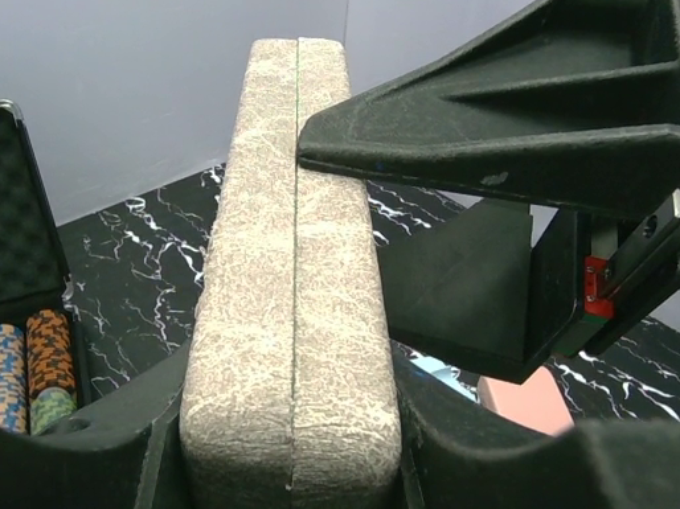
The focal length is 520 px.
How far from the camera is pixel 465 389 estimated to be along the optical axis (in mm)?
536

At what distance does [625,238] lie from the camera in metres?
0.156

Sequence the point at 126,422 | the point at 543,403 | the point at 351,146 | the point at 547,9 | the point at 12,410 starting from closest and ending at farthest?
the point at 126,422 → the point at 351,146 → the point at 547,9 → the point at 12,410 → the point at 543,403

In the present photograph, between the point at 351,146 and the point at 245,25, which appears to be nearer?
the point at 351,146

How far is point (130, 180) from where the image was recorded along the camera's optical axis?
2.399 ft

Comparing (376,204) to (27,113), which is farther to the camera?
(376,204)

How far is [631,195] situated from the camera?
0.109m

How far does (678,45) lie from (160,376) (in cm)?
12.6

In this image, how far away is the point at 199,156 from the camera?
0.797 metres

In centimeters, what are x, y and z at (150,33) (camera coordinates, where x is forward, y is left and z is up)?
(64.1, 24.0, 27.9)

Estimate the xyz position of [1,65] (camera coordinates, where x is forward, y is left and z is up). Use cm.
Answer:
(54.1, 37.1, 20.8)

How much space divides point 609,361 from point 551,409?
13.6cm

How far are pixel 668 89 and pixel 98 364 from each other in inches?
21.16

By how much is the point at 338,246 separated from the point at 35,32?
2.004 feet

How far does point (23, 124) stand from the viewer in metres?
0.479

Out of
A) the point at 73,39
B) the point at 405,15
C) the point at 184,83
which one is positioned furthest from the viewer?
the point at 405,15

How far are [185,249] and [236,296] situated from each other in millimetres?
605

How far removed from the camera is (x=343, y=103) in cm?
12.5

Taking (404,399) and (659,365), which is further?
(659,365)

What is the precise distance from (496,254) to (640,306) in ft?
0.212

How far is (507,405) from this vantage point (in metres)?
0.493

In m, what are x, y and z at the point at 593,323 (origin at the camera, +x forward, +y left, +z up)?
(0.151, -0.071, -0.019)

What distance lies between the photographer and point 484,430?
0.072 metres
